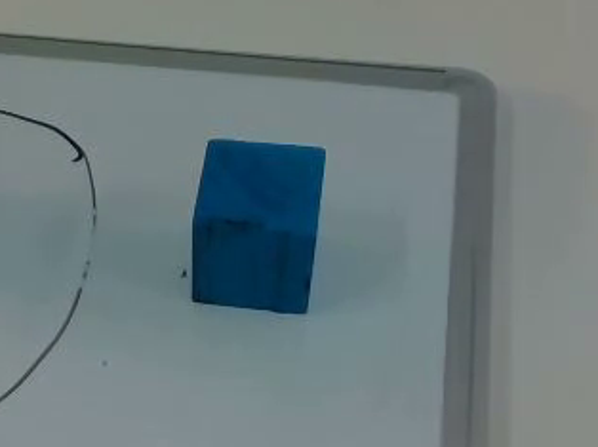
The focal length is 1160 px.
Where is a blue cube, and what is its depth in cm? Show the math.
Position in the image: (259, 189)
Edge pixels: (246, 306), (264, 144)
Apparent size = sqrt((264 - 246)^2 + (306 - 144)^2) = 163 px
Real size: about 6.7 cm
Distance = focal length * real size / apparent size = 1160 * 6.7 / 163 = 47.7 cm
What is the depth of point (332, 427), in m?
0.440
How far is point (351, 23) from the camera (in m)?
0.612
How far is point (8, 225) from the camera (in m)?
0.521
